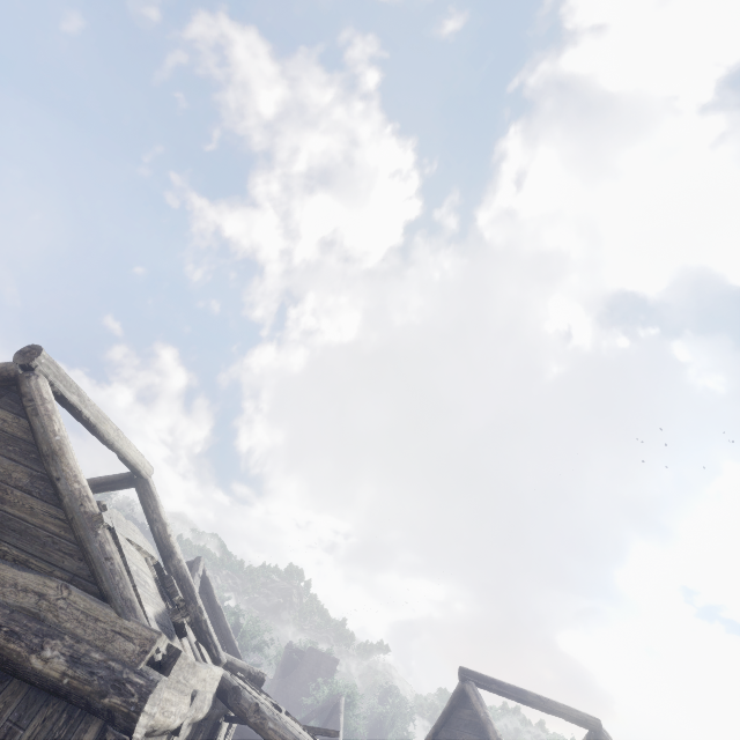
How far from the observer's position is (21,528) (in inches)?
202

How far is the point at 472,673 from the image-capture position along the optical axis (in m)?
13.2

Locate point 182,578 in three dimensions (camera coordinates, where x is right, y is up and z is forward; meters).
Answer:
(-4.49, -4.98, 8.84)

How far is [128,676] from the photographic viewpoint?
167 inches

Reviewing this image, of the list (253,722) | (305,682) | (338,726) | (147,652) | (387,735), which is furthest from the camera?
(387,735)

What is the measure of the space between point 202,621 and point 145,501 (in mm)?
3396

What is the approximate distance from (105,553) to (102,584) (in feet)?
1.28

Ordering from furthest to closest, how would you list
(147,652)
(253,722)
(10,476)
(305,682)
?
(305,682) → (253,722) → (10,476) → (147,652)

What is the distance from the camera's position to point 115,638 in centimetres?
451

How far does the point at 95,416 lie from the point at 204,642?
548 cm

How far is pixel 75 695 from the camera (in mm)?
4059

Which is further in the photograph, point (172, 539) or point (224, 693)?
point (172, 539)

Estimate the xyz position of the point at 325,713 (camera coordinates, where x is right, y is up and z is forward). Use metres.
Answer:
(-4.29, -33.15, 35.66)

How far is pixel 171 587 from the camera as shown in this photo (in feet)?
21.5

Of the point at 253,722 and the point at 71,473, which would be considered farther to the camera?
the point at 253,722

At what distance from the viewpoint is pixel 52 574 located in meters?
4.88

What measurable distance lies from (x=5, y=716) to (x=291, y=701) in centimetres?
5109

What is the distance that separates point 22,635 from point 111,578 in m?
0.91

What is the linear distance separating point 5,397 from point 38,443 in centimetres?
127

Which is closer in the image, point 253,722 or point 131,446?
point 253,722

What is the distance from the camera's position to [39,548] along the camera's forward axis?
5.03 metres

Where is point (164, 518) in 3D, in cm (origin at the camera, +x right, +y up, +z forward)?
(-537, -389, 969)

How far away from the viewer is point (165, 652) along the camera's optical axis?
15.9 feet
